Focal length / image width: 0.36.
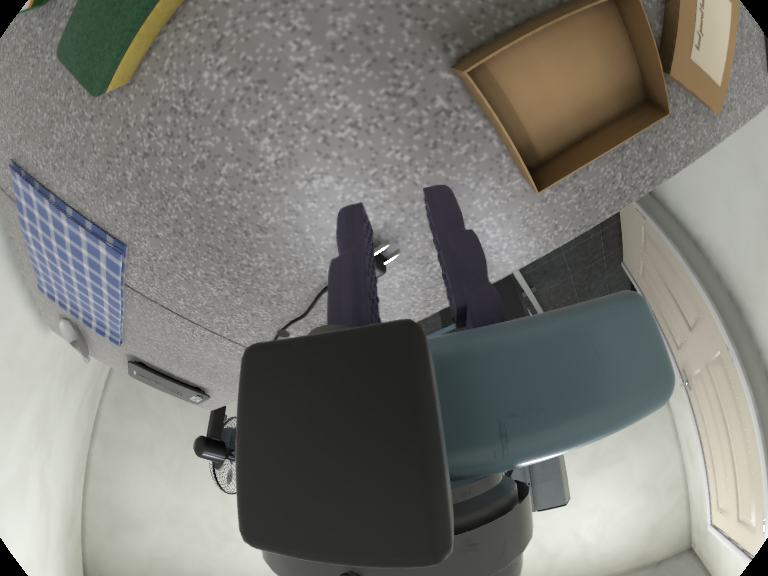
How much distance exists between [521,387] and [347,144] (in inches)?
6.26

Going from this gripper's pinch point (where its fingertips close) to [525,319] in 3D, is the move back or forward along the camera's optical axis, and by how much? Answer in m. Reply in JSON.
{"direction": "back", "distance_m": 0.058}

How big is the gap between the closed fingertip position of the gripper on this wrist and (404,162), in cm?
7.3

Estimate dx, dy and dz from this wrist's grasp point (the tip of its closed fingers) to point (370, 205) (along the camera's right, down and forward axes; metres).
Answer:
(-0.003, -0.027, 0.075)

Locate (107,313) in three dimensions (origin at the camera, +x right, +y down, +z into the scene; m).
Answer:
(-0.442, 0.041, 0.281)

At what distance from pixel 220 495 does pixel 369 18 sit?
2834mm

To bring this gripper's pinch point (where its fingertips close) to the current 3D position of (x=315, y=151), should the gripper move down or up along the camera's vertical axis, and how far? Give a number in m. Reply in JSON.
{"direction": "up", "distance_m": 0.054}

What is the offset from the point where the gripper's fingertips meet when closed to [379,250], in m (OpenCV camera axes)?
(0.003, 0.003, 0.091)

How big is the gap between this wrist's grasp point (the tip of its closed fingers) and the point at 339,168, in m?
0.07

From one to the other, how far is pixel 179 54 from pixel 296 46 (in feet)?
0.25

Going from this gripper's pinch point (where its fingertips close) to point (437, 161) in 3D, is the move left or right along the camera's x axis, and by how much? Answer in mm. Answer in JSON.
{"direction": "right", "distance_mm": 41}

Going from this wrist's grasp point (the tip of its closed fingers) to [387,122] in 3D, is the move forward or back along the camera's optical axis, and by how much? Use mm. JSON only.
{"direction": "forward", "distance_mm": 28}

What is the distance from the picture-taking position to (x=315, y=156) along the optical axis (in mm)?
158

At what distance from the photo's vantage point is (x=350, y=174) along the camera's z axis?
0.17 metres

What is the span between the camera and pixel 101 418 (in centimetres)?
115.1

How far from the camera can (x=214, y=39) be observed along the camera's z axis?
8.8cm

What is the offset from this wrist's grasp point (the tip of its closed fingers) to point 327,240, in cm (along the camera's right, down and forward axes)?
(-3.8, -0.6, 9.8)

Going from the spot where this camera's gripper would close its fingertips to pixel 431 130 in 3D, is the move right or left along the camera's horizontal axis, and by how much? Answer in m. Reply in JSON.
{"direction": "right", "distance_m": 0.035}

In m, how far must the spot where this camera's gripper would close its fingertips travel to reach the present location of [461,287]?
0.06

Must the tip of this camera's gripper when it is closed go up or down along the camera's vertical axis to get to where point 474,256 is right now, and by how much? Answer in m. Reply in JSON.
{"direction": "down", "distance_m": 0.022}
